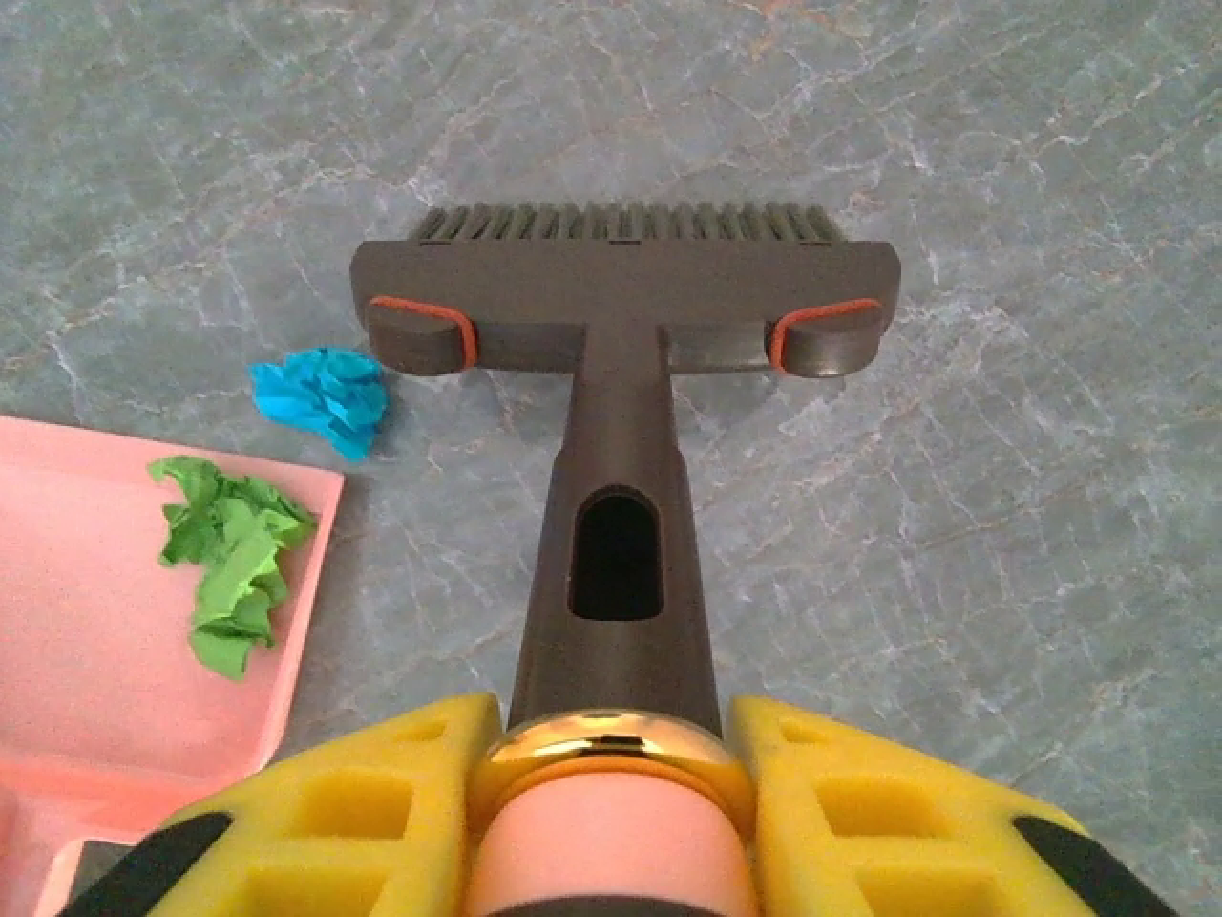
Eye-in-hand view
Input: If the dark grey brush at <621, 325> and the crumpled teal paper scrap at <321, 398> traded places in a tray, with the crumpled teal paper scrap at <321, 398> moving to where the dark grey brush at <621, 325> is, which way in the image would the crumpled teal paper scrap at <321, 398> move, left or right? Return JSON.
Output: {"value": "right"}
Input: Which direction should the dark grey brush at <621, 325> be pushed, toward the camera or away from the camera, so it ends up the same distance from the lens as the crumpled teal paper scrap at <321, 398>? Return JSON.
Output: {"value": "away from the camera"}
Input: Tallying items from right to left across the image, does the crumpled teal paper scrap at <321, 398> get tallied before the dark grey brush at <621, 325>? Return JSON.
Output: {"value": "no"}
